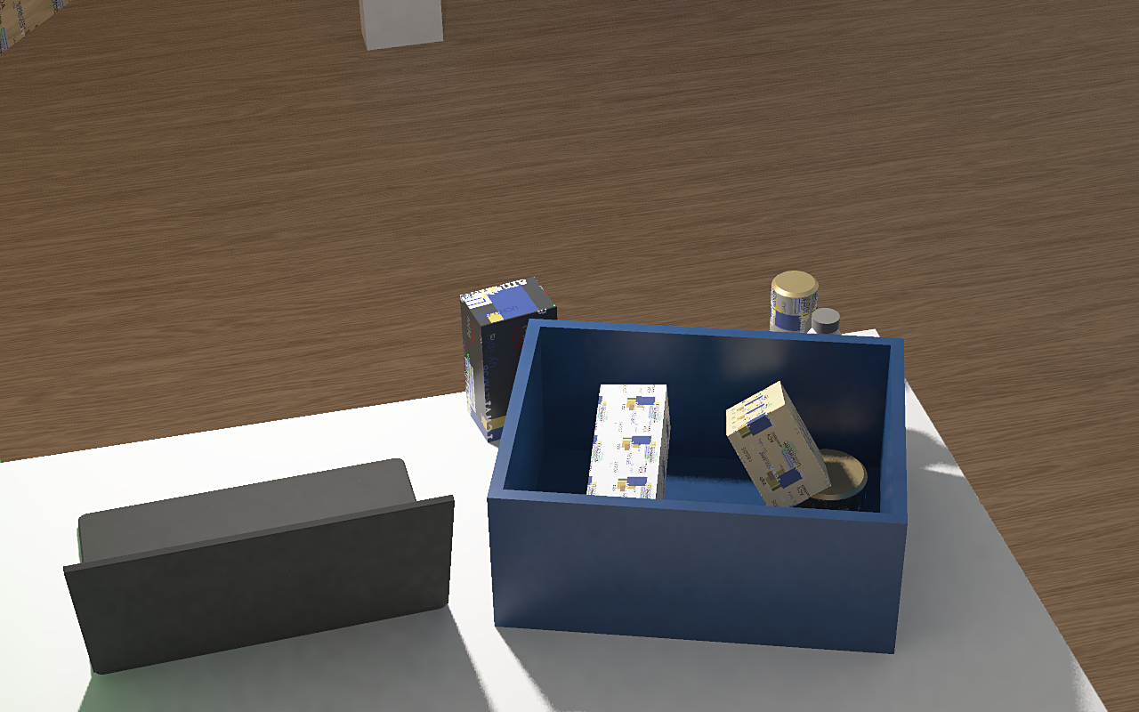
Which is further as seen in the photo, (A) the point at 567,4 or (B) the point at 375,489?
(A) the point at 567,4

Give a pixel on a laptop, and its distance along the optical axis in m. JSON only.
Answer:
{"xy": [258, 565], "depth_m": 1.886}

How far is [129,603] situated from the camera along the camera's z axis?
1886mm

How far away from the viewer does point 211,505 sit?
2185 mm

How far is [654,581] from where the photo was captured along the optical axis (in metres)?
1.98

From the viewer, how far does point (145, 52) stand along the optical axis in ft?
15.92

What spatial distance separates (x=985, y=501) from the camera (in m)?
3.45

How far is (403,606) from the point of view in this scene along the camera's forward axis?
6.693ft

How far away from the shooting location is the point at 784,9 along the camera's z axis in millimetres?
4963

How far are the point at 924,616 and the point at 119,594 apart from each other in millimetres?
795

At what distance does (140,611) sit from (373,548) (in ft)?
0.74

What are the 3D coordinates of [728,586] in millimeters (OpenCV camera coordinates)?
(155, 224, 1972)

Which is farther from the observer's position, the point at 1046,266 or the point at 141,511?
the point at 1046,266

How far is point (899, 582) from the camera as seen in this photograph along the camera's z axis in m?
1.94

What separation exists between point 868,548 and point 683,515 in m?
0.18

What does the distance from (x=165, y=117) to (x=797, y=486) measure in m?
2.92

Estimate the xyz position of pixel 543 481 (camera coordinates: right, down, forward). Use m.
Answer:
(-0.029, 0.138, 2.220)

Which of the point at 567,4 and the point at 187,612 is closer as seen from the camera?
the point at 187,612
